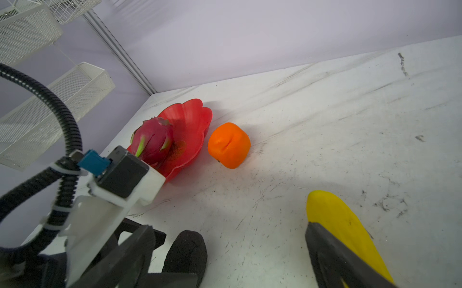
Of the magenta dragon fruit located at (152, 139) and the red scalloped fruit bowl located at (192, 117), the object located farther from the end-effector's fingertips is the red scalloped fruit bowl.
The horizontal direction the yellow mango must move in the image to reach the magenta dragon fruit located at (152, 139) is left.
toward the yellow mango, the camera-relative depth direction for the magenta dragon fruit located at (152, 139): closer
